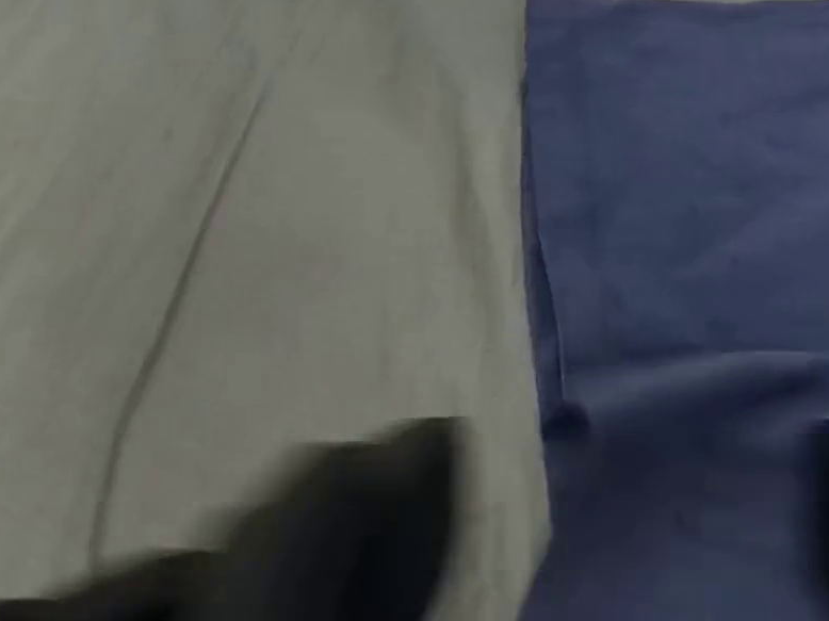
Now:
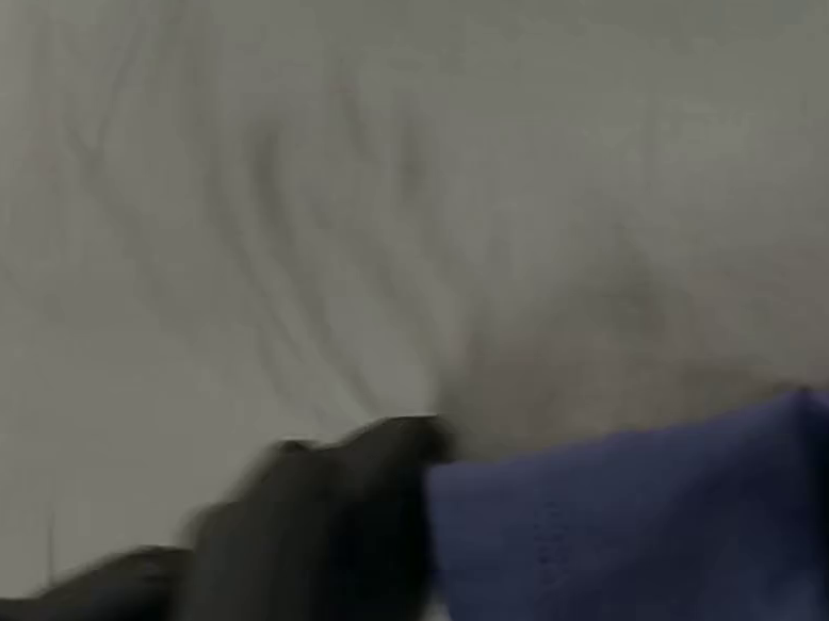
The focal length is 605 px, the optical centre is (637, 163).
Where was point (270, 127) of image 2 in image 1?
[433, 66]
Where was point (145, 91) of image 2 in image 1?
[334, 36]
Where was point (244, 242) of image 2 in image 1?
[415, 119]
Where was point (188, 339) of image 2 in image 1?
[369, 164]
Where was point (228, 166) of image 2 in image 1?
[404, 82]
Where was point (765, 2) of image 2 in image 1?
[721, 44]
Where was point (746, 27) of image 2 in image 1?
[709, 54]
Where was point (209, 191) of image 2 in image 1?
[389, 92]
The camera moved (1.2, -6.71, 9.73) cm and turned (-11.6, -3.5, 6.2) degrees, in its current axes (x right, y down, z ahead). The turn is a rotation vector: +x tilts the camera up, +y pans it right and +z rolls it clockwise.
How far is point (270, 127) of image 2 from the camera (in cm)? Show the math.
Match in image 1: (433, 66)
Lens distortion: too large to triangulate
Depth ≈ 12.3 cm
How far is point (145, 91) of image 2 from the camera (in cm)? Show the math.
Match in image 1: (334, 36)
Lens distortion: too large to triangulate
Depth ≈ 12.9 cm
